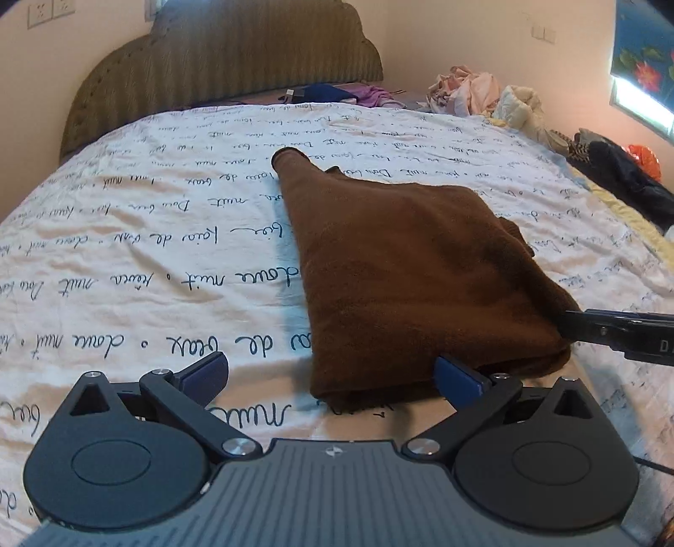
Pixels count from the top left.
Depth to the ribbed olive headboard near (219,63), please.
Roughly 96.2 cm from the viewpoint.
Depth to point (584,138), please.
Roughly 88.1 cm from the viewpoint.
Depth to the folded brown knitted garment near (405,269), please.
Roughly 20.0 cm from the viewpoint.
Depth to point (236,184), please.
Roughly 36.2 cm from the viewpoint.
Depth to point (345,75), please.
Roughly 164.5 cm from the viewpoint.
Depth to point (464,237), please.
Roughly 23.7 cm from the viewpoint.
